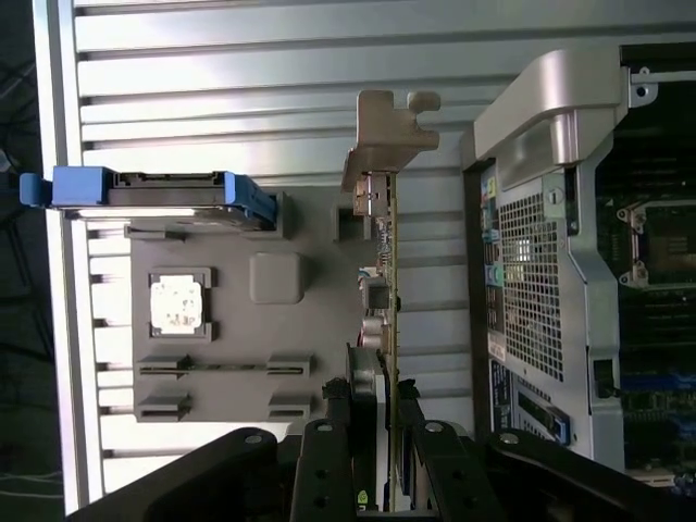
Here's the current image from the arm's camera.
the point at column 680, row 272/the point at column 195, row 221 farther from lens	The point at column 680, row 272
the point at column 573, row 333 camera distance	22.7 cm
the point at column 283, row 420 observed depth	36.3 cm
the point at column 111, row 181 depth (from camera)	22.8 cm
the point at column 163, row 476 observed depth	8.4 cm
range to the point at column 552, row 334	25.1 cm
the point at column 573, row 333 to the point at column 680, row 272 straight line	21.4 cm
